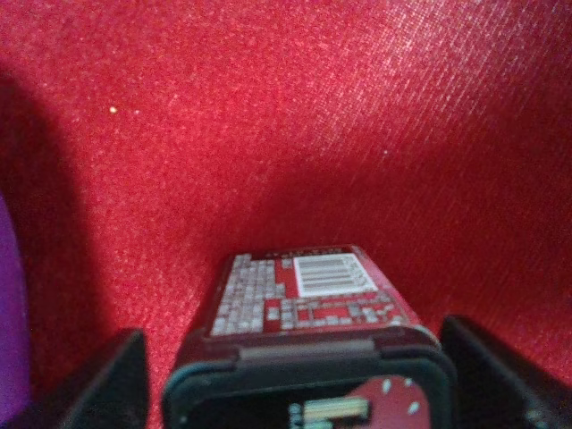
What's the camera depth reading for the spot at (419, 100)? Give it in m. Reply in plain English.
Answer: The spot at (419, 100) has a depth from the camera of 0.146 metres.
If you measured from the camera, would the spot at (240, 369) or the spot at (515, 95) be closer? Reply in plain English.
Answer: Of the spot at (240, 369) and the spot at (515, 95), the one in front from the camera's view is the spot at (240, 369).
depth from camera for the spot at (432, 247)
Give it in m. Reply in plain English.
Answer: The estimated depth of the spot at (432, 247) from the camera is 0.152 metres.
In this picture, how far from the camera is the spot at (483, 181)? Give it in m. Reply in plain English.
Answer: In this image, the depth of the spot at (483, 181) is roughly 0.150 metres.
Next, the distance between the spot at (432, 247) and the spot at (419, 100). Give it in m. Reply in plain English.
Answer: As the crow flies, the spot at (432, 247) to the spot at (419, 100) is 0.041 metres.
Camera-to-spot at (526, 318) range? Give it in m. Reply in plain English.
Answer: The spot at (526, 318) has a depth from the camera of 0.157 metres.
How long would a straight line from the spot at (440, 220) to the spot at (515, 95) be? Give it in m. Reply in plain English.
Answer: In the real scene, the spot at (440, 220) and the spot at (515, 95) are separated by 0.039 metres, point to point.
